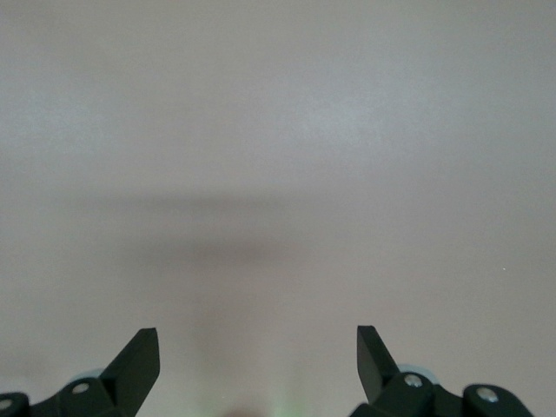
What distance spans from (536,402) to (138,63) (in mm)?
988

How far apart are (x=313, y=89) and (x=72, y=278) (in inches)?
23.10

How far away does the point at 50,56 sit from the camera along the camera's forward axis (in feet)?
1.933

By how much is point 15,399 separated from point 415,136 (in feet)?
1.986

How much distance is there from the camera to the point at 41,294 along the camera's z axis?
67.1 cm

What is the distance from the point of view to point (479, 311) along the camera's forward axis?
632 mm

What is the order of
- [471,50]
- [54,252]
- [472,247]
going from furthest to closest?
[54,252] → [472,247] → [471,50]

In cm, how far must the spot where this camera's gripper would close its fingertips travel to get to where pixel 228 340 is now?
55.1

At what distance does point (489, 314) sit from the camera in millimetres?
632

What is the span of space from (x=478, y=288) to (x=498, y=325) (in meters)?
0.086

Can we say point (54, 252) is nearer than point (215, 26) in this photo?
No

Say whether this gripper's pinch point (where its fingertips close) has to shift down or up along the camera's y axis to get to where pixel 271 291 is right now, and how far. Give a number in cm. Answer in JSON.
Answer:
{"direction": "down", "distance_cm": 9.7}

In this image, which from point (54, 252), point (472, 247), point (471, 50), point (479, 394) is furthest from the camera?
point (54, 252)

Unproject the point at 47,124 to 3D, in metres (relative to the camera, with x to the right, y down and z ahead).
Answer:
(-0.427, -0.156, 0.611)

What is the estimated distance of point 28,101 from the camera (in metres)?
0.605

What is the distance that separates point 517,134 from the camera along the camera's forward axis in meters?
0.573

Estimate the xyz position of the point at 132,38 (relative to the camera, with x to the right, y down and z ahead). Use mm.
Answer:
(-256, -297, 578)

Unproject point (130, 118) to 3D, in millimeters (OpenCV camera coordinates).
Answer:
(-269, -164, 601)

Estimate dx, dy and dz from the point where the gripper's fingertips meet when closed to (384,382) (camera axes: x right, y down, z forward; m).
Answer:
(0.046, -0.001, -0.050)

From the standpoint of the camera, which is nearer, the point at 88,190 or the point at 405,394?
the point at 405,394

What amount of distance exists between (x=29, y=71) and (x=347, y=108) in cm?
56.9

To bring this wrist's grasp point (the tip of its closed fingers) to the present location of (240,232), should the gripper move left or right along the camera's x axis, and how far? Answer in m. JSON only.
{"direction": "left", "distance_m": 0.064}

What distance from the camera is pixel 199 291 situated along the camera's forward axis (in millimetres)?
653

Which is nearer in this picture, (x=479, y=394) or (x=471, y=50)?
(x=479, y=394)

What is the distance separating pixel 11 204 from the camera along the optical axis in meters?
0.640

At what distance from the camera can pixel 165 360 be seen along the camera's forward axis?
68.3 centimetres

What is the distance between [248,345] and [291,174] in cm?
35.0
